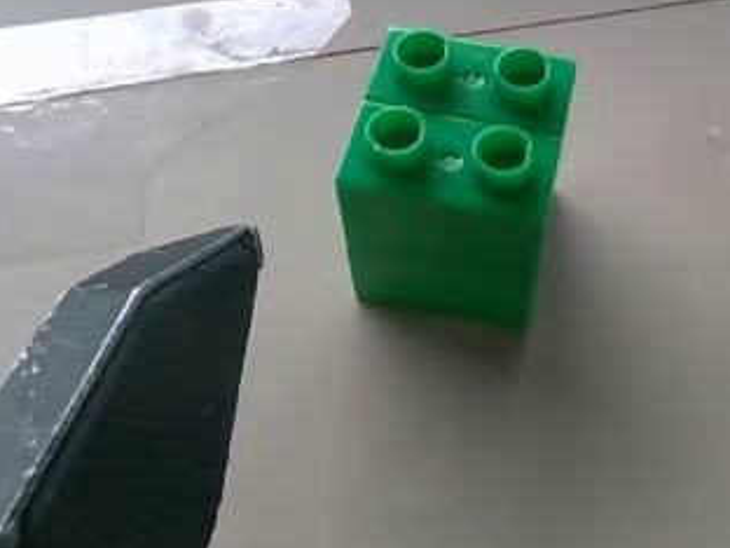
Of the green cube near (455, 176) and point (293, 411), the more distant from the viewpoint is point (293, 411).
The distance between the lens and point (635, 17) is 7.3 in.
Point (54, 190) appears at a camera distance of 6.7 in.
